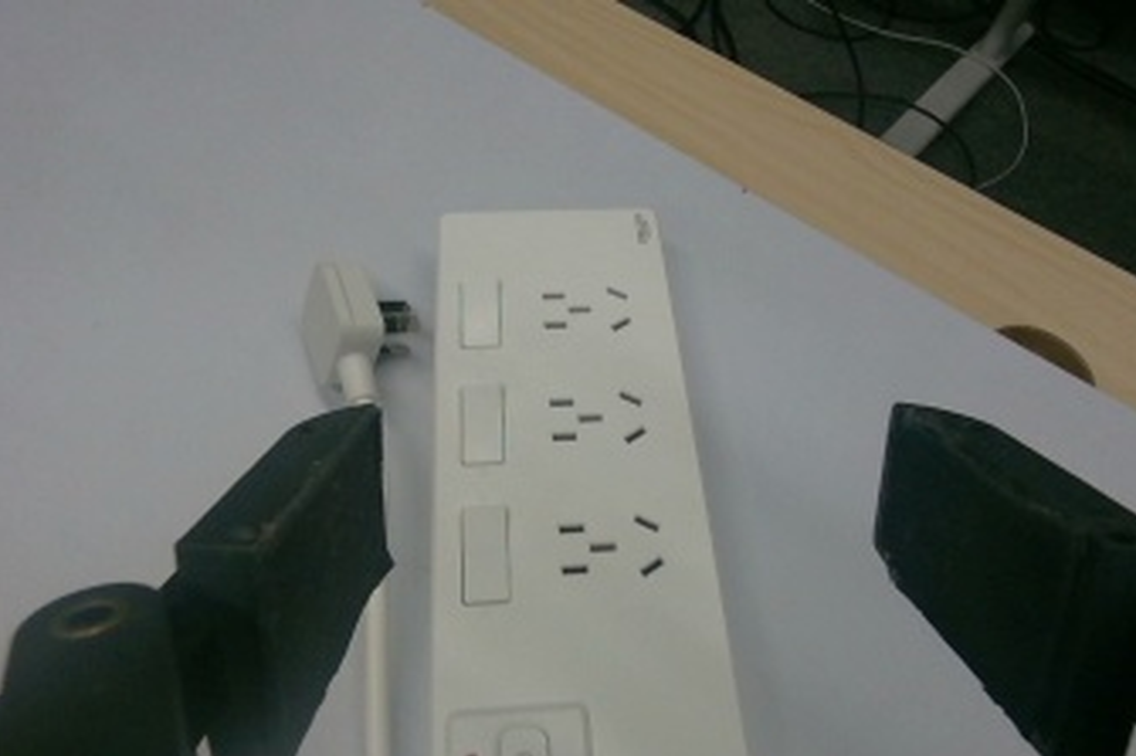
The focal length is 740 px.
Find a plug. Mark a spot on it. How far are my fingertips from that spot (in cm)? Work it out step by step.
Where the fingertips would meet: pixel (623, 449), depth ≈ 11.2 cm
Plug: pixel (347, 327), depth ≈ 24.5 cm
Forward = object depth - fingertip depth = 24.5 - 11.2 = 13.3 cm
Right of the fingertips ≈ -8.1 cm
Down from the fingertips ≈ -3.3 cm
Total distance = √(forward² + right² + down²) = √(13.3² + (-8.1)² + (-3.3)²) = 15.9 cm
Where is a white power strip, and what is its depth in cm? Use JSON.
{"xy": [584, 683], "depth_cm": 20.3}
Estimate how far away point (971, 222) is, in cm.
35.7
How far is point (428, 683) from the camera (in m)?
0.203
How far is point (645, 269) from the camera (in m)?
0.274
